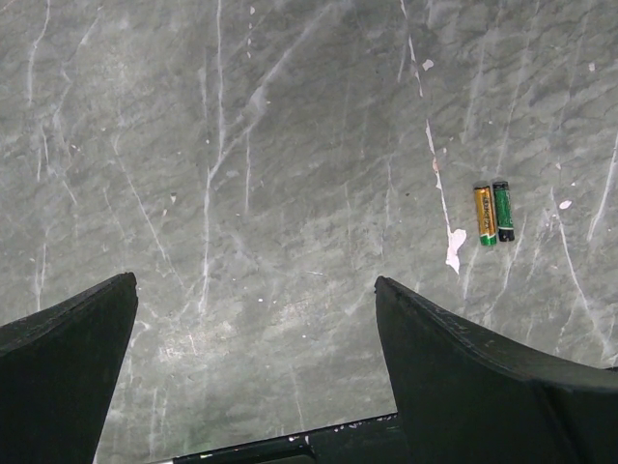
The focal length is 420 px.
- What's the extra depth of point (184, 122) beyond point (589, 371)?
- 22.2 cm
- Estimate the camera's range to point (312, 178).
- 30.8 cm
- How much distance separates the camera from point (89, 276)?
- 31.3 cm
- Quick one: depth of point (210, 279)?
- 31.7 cm
